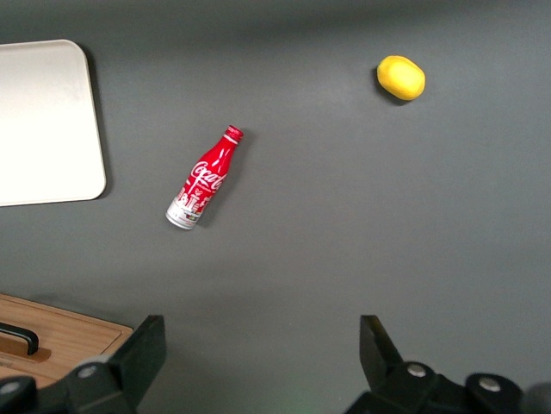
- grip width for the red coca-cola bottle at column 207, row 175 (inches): 2.1
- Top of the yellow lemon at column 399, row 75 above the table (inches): 1.6
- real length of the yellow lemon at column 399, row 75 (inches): 3.2
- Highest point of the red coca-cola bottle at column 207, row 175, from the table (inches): 1.6
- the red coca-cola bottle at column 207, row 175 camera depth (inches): 21.7
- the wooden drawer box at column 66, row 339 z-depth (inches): 22.2
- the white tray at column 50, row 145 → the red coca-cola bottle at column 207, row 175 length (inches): 11.5
